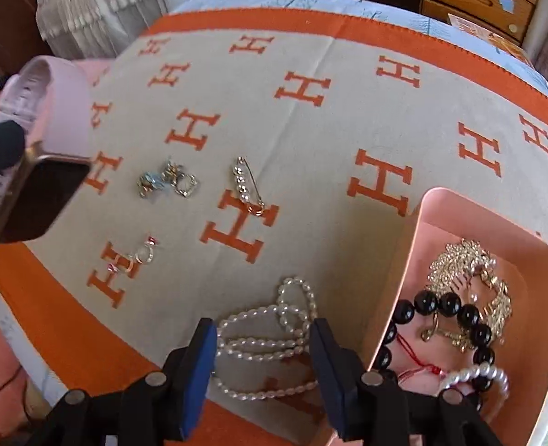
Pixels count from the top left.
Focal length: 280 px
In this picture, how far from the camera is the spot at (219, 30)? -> about 12.7 inches
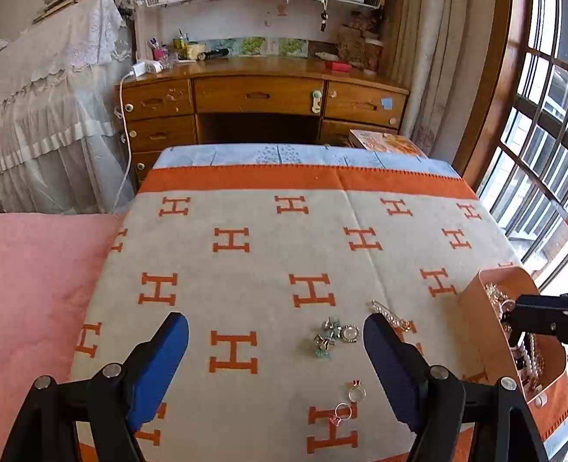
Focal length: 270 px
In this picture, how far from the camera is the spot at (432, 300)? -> about 11.2 inches
